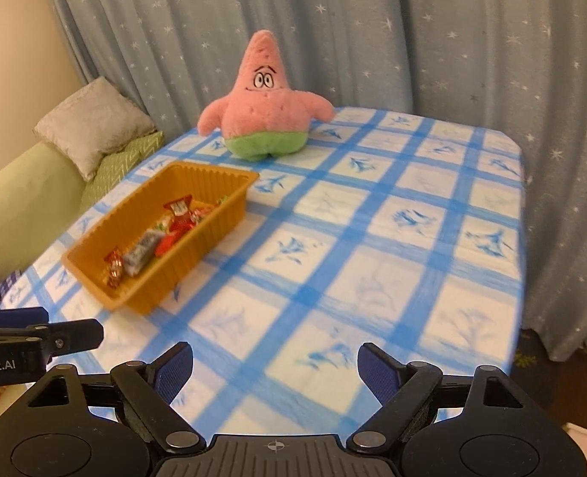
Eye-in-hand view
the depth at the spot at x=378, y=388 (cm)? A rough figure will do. Roughly 11 cm from the viewpoint.
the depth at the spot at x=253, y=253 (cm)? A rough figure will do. Roughly 41 cm from the viewpoint.
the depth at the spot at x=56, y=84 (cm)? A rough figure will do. Roughly 117 cm from the viewpoint.
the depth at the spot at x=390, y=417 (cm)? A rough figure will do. Roughly 6 cm from the viewpoint.
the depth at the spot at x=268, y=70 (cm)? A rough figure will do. Roughly 52 cm from the viewpoint.
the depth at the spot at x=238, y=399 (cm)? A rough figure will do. Roughly 27 cm from the viewpoint.
